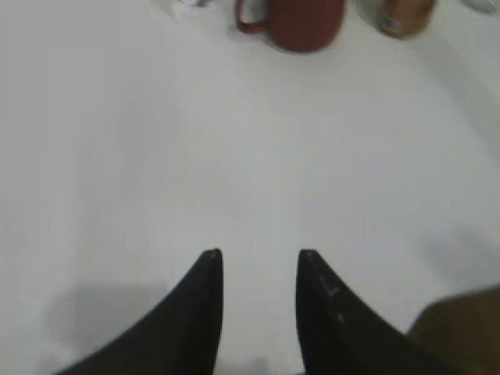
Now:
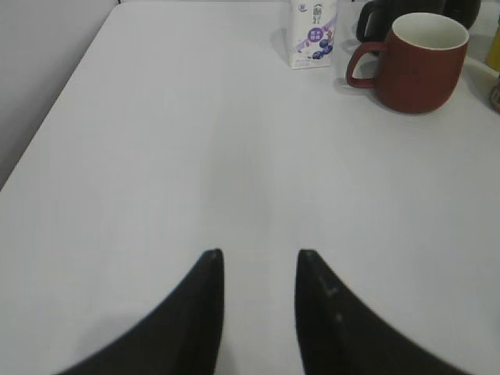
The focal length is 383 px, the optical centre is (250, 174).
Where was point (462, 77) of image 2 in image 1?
[350, 3]
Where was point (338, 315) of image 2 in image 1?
on the gripper
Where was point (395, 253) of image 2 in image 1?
[315, 201]
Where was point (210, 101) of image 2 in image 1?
[92, 76]
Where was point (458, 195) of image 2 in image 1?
[364, 128]
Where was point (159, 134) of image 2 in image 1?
[39, 126]
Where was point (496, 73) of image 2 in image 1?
out of view
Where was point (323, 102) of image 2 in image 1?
[218, 55]
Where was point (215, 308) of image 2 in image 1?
on the gripper
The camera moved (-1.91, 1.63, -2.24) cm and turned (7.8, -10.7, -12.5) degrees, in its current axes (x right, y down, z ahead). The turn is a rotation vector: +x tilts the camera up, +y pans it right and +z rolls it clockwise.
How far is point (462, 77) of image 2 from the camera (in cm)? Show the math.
Match in image 1: (350, 3)
Lens distortion: small
Without the rotation = (350, 3) rotated by (-7.8, 10.7, 12.5) degrees = (455, 85)
Parallax in y = 85 - 77 = 8 px, too small to triangulate
Depth by eye: about 48.8 cm
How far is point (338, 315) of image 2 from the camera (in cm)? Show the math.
Match in image 1: it moves with the camera, so can't triangulate
Depth by eye: about 8.1 cm
